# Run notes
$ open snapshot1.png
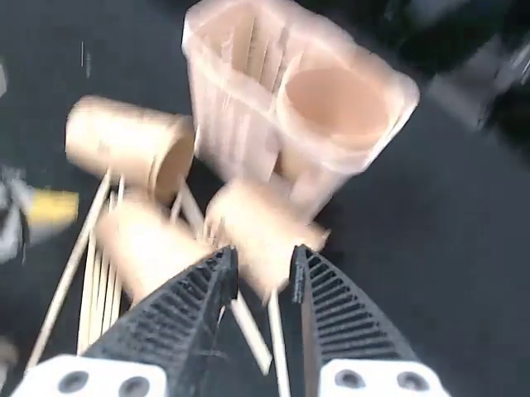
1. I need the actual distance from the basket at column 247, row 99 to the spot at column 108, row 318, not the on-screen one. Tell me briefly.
Straight line: 8.5 in.
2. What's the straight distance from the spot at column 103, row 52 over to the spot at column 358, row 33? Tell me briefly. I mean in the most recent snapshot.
Roughly 12.6 in.
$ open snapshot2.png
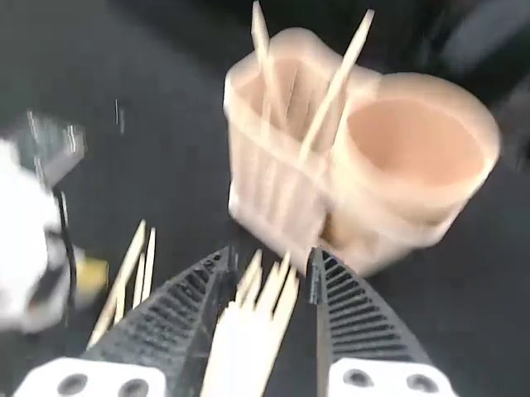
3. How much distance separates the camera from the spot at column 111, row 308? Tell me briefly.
Maybe 12.2 in.
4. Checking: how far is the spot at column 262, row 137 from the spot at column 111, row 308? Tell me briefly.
I'd say 7.6 in.
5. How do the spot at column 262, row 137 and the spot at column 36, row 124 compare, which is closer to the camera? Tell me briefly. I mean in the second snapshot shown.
The spot at column 262, row 137, it seems.
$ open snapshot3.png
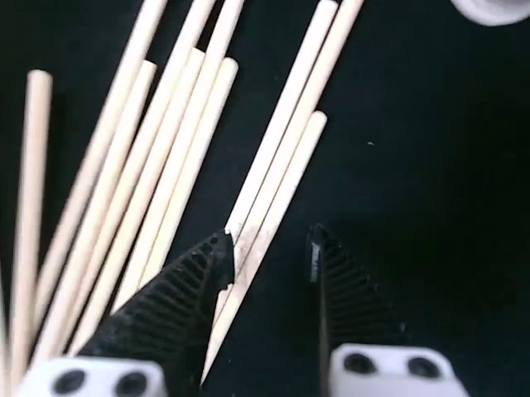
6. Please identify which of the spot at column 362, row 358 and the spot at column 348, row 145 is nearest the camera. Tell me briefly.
That's the spot at column 362, row 358.
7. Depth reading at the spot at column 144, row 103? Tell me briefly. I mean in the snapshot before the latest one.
Maybe 15.4 in.
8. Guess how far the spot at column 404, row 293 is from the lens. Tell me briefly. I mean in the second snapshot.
The spot at column 404, row 293 sits about 13.0 in away.
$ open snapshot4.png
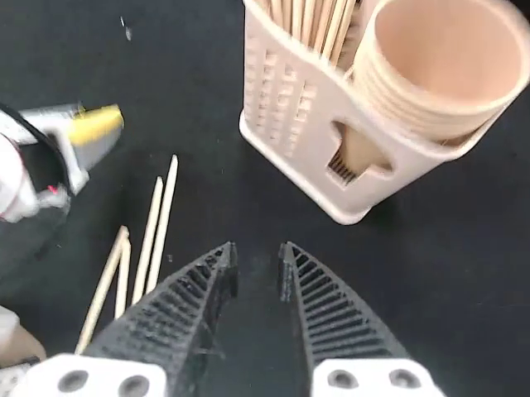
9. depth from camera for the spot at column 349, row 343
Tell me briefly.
The depth is 3.4 in.
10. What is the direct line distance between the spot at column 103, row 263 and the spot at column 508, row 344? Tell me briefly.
About 13.1 in apart.
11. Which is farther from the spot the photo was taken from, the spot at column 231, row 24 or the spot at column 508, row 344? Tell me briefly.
My answer is the spot at column 231, row 24.
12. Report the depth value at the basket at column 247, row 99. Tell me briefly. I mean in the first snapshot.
The camera is 9.8 in from the basket at column 247, row 99.
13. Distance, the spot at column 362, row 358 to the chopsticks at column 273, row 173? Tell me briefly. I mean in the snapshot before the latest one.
approx 2.8 in
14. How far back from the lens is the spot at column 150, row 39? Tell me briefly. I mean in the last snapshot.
About 13.5 in.
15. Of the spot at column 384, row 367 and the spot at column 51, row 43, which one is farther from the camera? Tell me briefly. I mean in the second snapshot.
It would be the spot at column 51, row 43.
